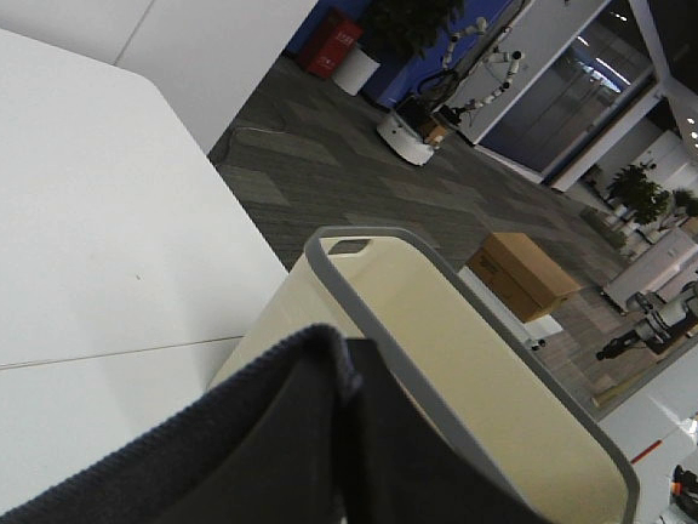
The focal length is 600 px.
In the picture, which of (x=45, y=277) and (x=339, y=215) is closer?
(x=45, y=277)

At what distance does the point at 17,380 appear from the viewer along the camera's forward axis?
0.484 m

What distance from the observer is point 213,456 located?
0.102m

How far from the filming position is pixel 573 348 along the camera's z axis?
3862 mm

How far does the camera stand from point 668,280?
5407 millimetres

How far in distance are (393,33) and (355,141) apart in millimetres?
1347

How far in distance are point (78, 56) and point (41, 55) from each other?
0.081 m

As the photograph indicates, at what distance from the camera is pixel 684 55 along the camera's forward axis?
6.267 m

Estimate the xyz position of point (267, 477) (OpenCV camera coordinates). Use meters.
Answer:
(-0.010, 0.026, 0.073)

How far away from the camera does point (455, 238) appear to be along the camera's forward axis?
416.9 cm

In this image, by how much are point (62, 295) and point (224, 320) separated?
0.625ft

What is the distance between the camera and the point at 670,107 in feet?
20.948

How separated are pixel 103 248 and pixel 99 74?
1.450ft

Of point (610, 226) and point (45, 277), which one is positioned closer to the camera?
point (45, 277)

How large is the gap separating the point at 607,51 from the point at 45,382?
23.121 ft

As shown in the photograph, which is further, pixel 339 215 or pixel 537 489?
pixel 339 215

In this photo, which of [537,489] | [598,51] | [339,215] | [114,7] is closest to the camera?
[537,489]

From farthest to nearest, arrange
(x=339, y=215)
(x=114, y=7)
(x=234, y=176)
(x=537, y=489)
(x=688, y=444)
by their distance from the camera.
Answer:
(x=339, y=215), (x=234, y=176), (x=688, y=444), (x=114, y=7), (x=537, y=489)

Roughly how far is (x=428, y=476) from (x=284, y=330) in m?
0.463

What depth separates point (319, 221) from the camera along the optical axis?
2988 mm

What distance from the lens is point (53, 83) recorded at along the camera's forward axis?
850 mm

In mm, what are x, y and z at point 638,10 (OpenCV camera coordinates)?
(3021, -2633, 6233)

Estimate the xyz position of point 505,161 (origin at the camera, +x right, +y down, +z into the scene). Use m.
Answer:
(1.843, -1.178, 7.027)
